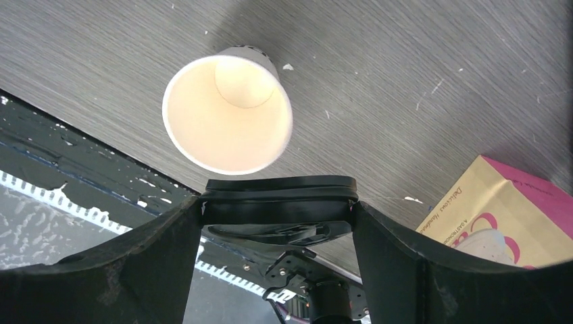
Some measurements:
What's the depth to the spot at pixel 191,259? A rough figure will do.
13 cm

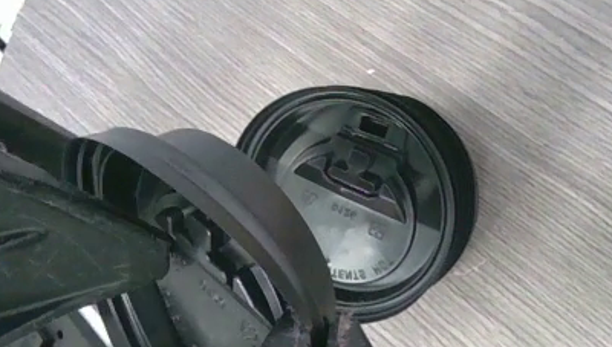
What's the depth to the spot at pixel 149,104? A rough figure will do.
41 cm

